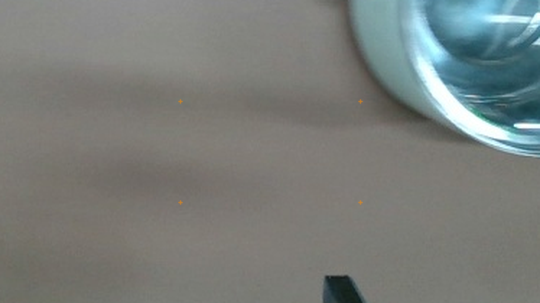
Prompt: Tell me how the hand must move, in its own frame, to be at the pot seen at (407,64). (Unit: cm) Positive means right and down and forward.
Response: [+16.7, -5.0, +25.4]

